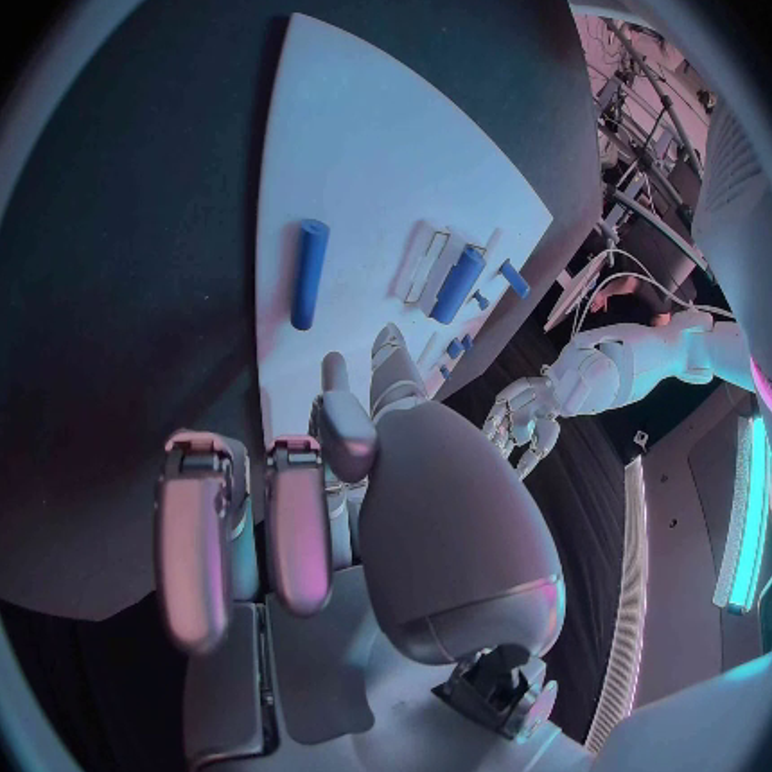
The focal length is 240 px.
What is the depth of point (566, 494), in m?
1.330
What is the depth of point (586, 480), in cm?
148.1
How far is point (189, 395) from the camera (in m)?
0.121
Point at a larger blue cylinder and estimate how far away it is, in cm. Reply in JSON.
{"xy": [458, 284], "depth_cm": 18.3}
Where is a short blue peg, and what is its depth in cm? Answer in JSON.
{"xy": [307, 271], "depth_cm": 10.4}
